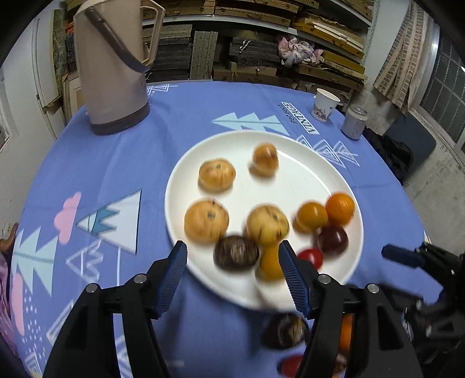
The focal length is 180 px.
Question: Suppose the paper cup and the beige thermos jug swapped spots. In the image, which side of the beige thermos jug would the paper cup then be on: right or left?
Answer: left

Question: Would moving the beige thermos jug rightward in the camera view bring it horizontally closer to the dark brown fruit at (236, 252)?
Answer: yes

Question: To drag the paper cup away from the centre of the photo, which way should it be pulled, right or left?
Answer: right

Question: Sweeping a ruler's edge top-to-bottom across the picture, which object does it meet first, the dark brown fruit at (236, 252) or the paper cup?
Answer: the paper cup

